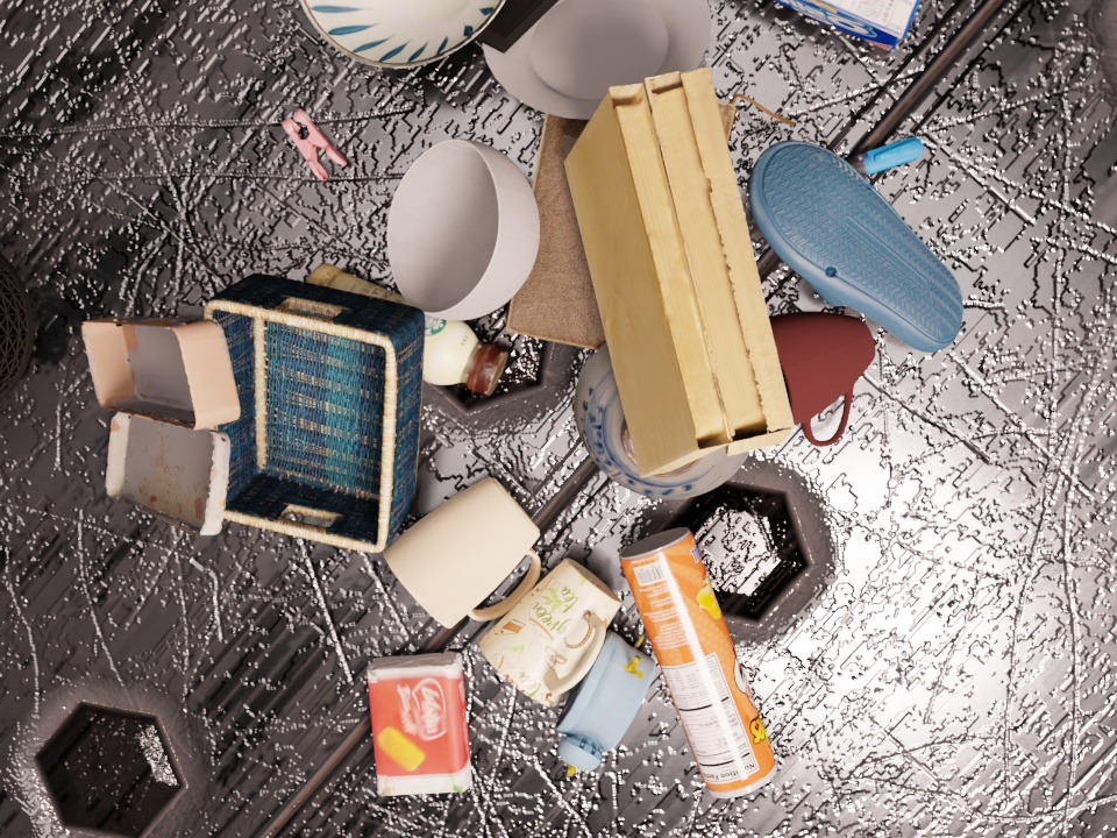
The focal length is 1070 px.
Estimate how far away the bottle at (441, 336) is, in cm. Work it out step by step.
Endpoints: (305, 280), (504, 368)
True size: about 17.2 cm
Size in the image = sqrt((504 - 305)^2 + (368 - 280)^2) = 218 px
Depth = focal length * true size / size in the image = 1070 * 17.2 / 218 = 84.4 cm
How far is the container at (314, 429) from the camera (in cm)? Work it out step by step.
Endpoints: (318, 285), (318, 542)
True size: about 19.6 cm
Size in the image = 542 - 285 = 257 px
Depth = focal length * true size / size in the image = 1070 * 19.6 / 257 = 81.6 cm
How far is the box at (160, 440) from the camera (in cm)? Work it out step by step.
Endpoints: (168, 319), (202, 534)
True size: about 16.2 cm
Size in the image = sqrt((202 - 168)^2 + (534 - 319)^2) = 218 px
Depth = focal length * true size / size in the image = 1070 * 16.2 / 218 = 79.5 cm
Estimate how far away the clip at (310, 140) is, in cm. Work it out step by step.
Endpoints: (282, 120), (329, 178)
True size: about 5.9 cm
Size in the image = sqrt((329 - 282)^2 + (178 - 120)^2) = 75 px
Depth = focal length * true size / size in the image = 1070 * 5.9 / 75 = 84.2 cm
